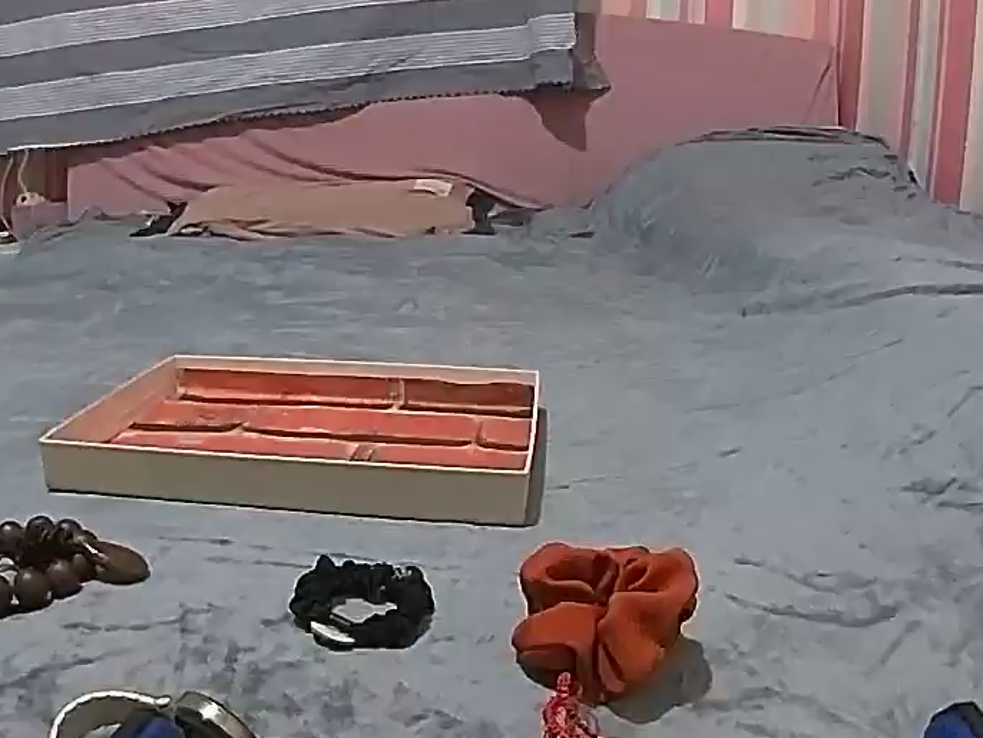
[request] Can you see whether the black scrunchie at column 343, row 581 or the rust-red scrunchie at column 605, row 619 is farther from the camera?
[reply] black scrunchie
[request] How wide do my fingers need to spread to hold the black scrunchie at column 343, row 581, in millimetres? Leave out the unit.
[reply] 69
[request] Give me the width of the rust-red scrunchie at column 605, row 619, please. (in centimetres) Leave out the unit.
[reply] 6.9
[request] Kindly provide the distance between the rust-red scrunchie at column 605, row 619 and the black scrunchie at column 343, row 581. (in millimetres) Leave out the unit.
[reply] 142
